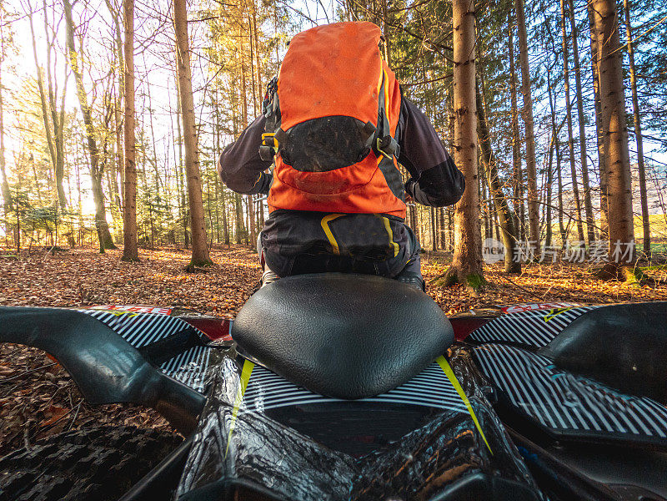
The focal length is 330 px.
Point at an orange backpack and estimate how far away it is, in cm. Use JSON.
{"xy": [335, 125], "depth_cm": 75.6}
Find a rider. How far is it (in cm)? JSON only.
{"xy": [340, 159], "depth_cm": 77.1}
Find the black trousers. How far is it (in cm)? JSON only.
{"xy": [343, 263], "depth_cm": 84.3}
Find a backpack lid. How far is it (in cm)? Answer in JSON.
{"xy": [331, 73], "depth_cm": 76.3}
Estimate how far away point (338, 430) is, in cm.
47.1
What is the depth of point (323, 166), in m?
0.78
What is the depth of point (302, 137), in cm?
77.1
